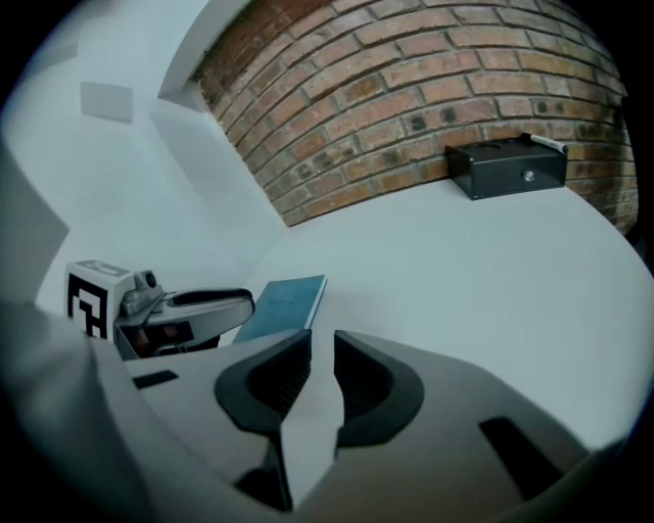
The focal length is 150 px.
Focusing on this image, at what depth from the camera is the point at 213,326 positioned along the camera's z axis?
0.109m

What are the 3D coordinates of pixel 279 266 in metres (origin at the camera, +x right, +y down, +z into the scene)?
(-0.116, 0.024, 0.376)

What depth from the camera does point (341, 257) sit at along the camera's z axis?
0.916 feet

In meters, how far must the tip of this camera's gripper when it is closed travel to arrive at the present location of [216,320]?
0.089

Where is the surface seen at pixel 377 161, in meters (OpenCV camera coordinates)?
(0.130, -0.239, 0.345)

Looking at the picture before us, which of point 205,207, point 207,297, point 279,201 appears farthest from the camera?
point 279,201

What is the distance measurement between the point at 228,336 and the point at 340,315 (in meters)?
0.256

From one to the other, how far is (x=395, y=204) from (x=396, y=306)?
254 millimetres

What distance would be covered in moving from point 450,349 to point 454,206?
9.64 inches

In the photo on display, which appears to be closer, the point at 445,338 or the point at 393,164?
the point at 445,338

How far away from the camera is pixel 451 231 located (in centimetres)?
19.4

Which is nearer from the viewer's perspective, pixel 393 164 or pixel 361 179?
pixel 393 164

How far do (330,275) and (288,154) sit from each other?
1.230 ft

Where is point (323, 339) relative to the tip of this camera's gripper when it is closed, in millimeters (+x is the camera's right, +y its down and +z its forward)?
(4, 48, 68)

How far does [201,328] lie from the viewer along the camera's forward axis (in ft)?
0.326

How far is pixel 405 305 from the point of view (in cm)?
15.7

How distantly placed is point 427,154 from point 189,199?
0.619m

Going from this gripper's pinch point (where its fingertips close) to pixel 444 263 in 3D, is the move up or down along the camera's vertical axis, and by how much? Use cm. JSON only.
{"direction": "up", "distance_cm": 4.5}

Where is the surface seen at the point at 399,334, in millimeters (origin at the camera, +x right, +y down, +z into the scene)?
(74, 79, 139)

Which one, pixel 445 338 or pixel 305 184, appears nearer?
pixel 445 338

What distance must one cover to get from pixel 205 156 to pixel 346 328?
579 mm

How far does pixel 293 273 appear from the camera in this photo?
1.047 feet

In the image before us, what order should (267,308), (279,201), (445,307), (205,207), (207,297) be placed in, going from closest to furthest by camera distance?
1. (445,307)
2. (207,297)
3. (267,308)
4. (205,207)
5. (279,201)

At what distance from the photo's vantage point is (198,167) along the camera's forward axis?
337 millimetres

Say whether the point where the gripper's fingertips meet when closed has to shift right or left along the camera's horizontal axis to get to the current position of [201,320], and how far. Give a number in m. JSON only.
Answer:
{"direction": "left", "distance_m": 0.094}

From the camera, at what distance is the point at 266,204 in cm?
52.2

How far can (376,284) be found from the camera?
198 millimetres
